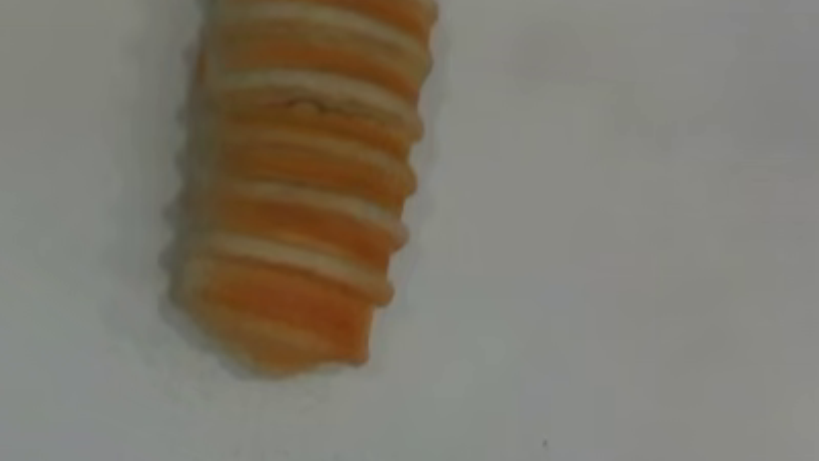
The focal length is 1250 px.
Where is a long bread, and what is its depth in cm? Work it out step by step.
Pixel: (308, 115)
Opposite edges: (191, 98), (422, 128)
Apparent size = sqrt((422 - 191)**2 + (128 - 98)**2) = 233 px
True size ~ 6.4 cm
Depth = focal length * true size / apparent size = 1250 * 6.4 / 233 = 34.3 cm
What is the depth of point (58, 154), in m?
0.352
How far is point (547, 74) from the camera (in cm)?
38.3
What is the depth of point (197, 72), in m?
0.362
